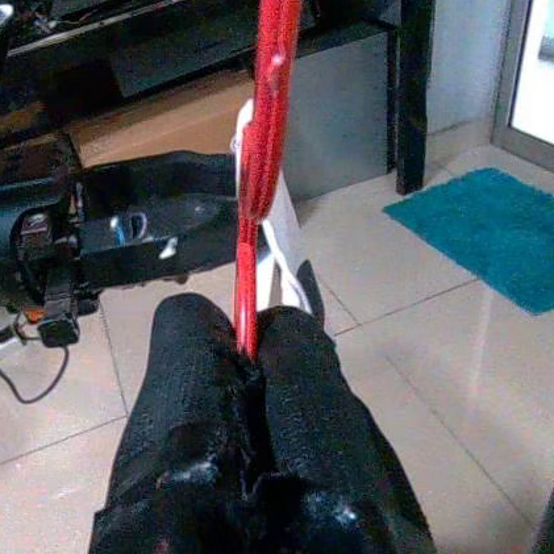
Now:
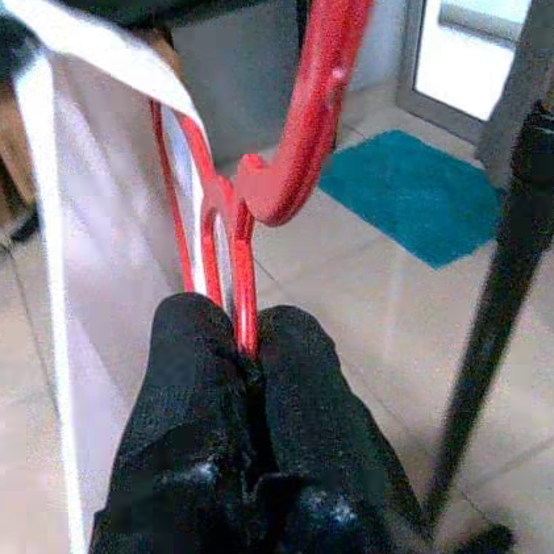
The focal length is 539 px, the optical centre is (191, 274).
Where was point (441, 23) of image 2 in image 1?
[543, 56]
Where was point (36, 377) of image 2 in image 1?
[113, 400]
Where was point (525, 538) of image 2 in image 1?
out of view
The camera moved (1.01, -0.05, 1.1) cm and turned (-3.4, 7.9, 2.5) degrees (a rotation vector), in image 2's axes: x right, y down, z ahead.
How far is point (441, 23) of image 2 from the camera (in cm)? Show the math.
Match in image 1: (543, 56)
Lens distortion: small
Corrected for the turn = (543, 56) rotated by (3.4, -7.9, -2.5) degrees = (443, 23)
Shift in x = 443 - 441 = 2 px, too small to triangulate
Estimated depth ≈ 138.6 cm
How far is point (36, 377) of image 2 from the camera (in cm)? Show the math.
Match in image 1: (113, 400)
Lens distortion: small
Corrected for the turn = (113, 400) rotated by (3.4, -7.9, -2.5) degrees = (42, 375)
Shift in x = 42 - 36 = 6 px, too small to triangulate
Estimated depth ≈ 107.6 cm
